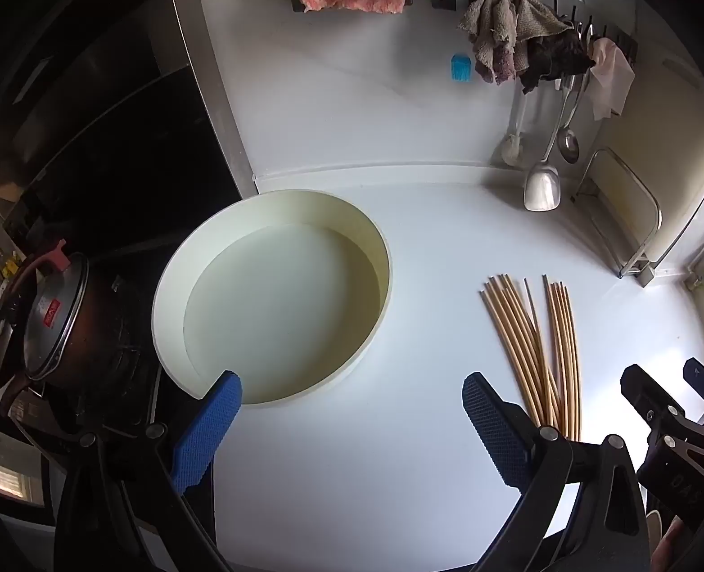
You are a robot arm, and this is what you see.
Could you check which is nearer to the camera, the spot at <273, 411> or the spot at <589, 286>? the spot at <273, 411>
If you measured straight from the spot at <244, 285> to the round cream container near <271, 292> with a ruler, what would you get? 4.2 centimeters
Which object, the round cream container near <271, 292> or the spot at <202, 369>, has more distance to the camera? the round cream container near <271, 292>
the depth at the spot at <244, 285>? 34.1 centimeters
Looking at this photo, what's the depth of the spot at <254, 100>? 34.0 centimeters
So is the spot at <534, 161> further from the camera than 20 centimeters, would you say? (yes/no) yes
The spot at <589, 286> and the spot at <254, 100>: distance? 60.6 centimeters
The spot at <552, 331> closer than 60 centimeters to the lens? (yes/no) yes
